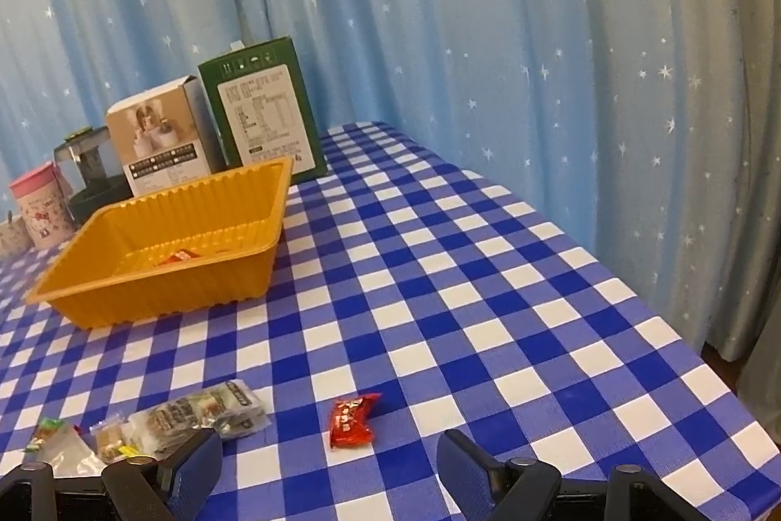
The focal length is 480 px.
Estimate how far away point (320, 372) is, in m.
0.338
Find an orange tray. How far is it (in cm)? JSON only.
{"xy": [242, 223], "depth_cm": 56.6}
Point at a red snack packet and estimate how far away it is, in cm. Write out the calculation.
Position in the image: (350, 430)
Edge pixels: (355, 398), (355, 446)
Apparent span = 446 − 398 = 48 px
True span ≈ 2.8 cm
Distance from the camera = focal length × true span ÷ apparent span = 480 × 2.8 ÷ 48 = 28.0 cm
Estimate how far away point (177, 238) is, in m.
0.579
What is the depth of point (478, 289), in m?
0.369
